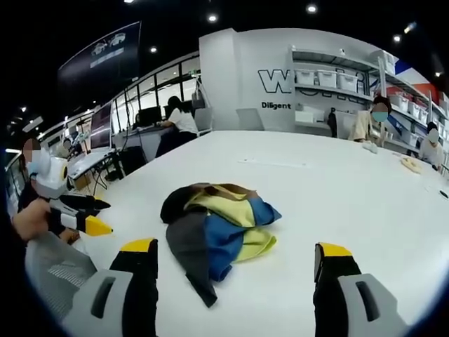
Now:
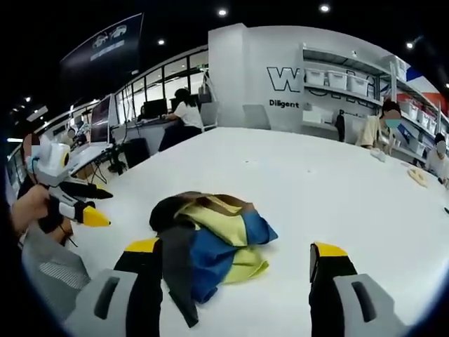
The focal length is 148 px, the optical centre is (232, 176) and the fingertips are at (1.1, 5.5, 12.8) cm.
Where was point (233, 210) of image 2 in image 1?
[239, 197]
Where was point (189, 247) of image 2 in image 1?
[204, 229]
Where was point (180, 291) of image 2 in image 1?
[197, 272]
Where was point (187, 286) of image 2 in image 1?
[204, 267]
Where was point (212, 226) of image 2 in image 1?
[222, 211]
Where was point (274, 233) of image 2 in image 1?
[278, 214]
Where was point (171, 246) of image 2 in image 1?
[184, 232]
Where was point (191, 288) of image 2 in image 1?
[208, 267]
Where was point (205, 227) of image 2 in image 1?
[215, 213]
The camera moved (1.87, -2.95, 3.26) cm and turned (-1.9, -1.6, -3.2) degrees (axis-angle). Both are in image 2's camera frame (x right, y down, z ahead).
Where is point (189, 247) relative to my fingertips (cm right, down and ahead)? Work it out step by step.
Same point in image 1: (204, 229)
Lens distortion: too large to triangulate
Depth ≈ 18.7 cm
Right of the camera ≈ -6.2 cm
Down from the camera ≈ 10.1 cm
From the fingertips = (right, down, depth) − fingertips = (-6.2, 10.1, 18.7) − (1.1, 5.5, 12.8) = (-7.3, 4.6, 5.9) cm
Is that point where the fingertips would close? no
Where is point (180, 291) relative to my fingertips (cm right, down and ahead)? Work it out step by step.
Same point in image 1: (197, 272)
Lens distortion: too large to triangulate
Depth ≈ 14.5 cm
Right of the camera ≈ -7.0 cm
Down from the camera ≈ 15.4 cm
From the fingertips = (right, down, depth) − fingertips = (-7.0, 15.4, 14.5) − (1.1, 5.5, 12.8) = (-8.1, 9.9, 1.7) cm
Is that point where the fingertips would close? no
